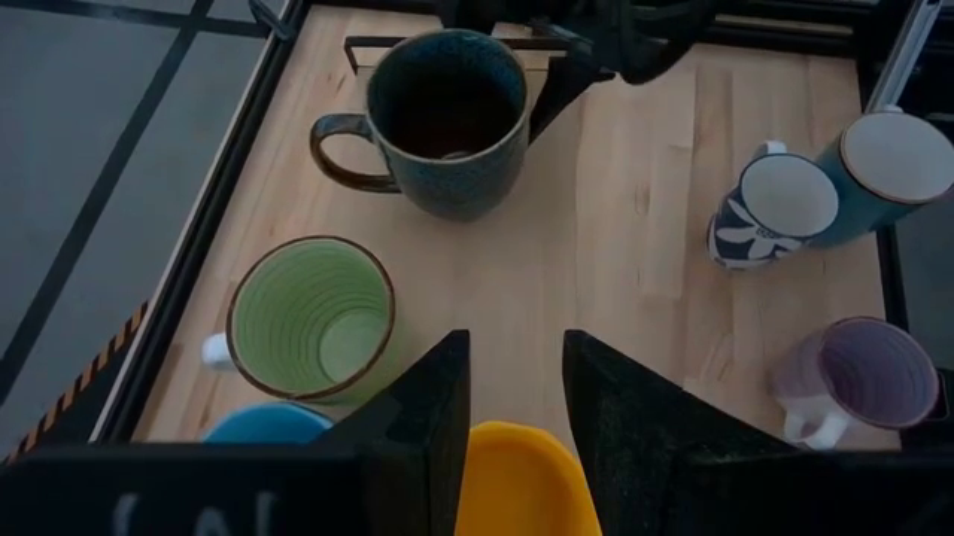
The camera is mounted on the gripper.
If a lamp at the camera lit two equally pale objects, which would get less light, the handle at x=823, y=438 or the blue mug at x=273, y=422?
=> The handle.
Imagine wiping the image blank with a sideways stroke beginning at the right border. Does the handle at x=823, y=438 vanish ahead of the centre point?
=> Yes.
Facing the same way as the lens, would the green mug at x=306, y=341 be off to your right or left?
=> Left.
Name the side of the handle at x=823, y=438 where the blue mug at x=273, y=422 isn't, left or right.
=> Right.
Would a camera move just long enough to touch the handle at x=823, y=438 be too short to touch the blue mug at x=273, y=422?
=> No.
